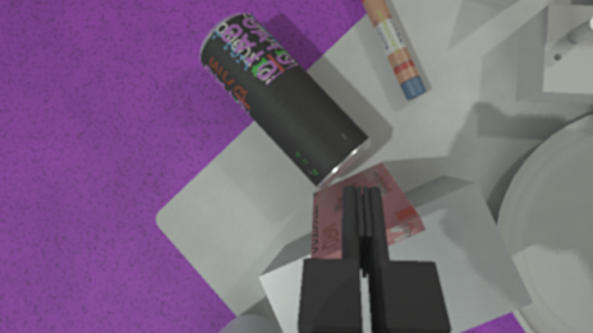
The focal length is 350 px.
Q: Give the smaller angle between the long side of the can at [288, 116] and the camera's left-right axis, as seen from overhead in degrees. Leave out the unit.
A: 47
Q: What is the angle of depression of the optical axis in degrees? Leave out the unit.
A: 80
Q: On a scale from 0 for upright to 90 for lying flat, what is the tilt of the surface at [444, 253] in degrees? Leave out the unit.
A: 90
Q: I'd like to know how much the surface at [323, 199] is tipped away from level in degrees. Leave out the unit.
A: 75
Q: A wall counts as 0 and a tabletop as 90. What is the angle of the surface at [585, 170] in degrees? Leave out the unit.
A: 90
